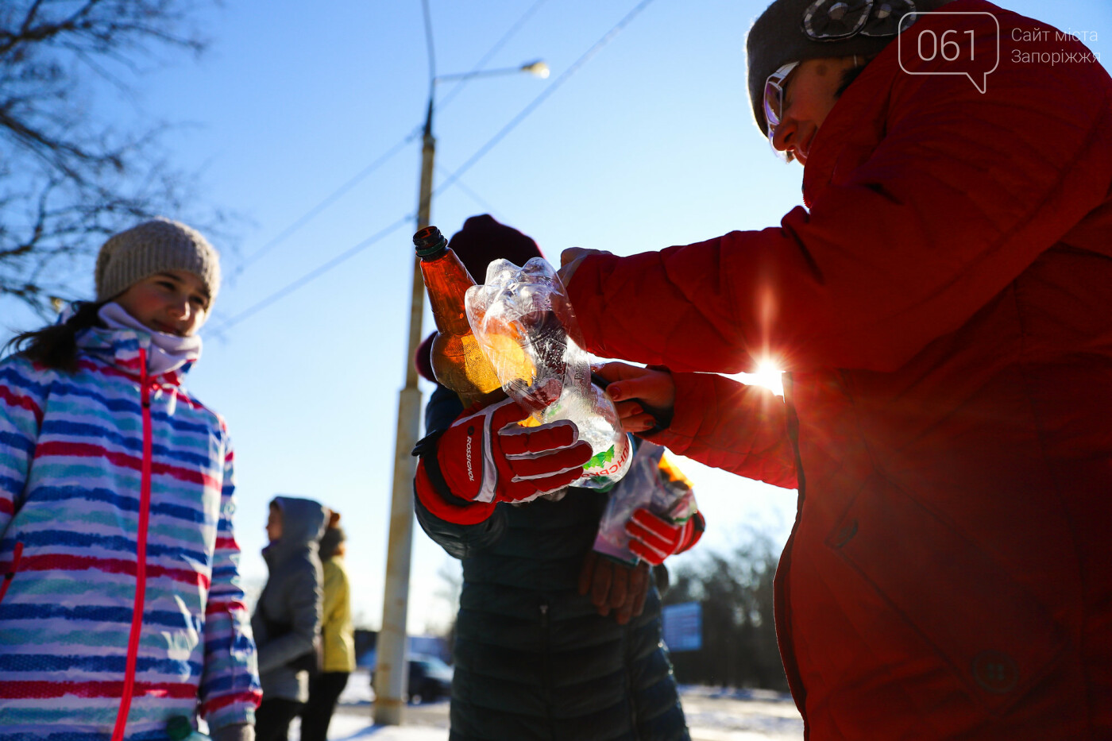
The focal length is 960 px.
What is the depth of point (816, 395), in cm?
95.4
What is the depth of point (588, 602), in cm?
147.8
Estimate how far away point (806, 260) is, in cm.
87.1
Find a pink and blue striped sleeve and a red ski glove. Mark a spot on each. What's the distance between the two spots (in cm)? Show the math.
Pink and blue striped sleeve: pixel (228, 627), depth ≈ 146.0 cm
Red ski glove: pixel (507, 457), depth ≈ 107.6 cm
Offset across the image ≈ 53.1 cm
Depth offset = 146.0 - 107.6 = 38.4 cm
Total distance = sqrt(offset across the image^2 + depth offset^2) = sqrt(53.1^2 + 38.4^2) = 65.5 cm
